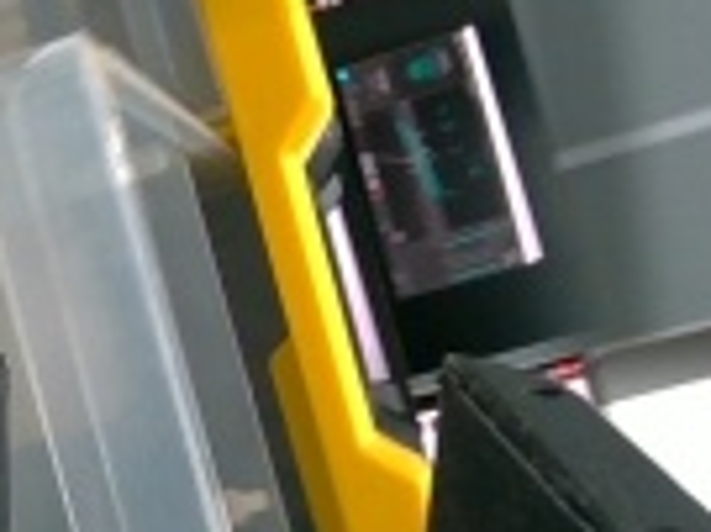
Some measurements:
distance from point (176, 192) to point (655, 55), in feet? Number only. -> 6.2
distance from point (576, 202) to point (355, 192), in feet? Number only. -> 1.2
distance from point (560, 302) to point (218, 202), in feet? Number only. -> 5.9
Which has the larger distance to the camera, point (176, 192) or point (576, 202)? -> point (576, 202)
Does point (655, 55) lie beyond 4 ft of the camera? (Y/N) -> Y
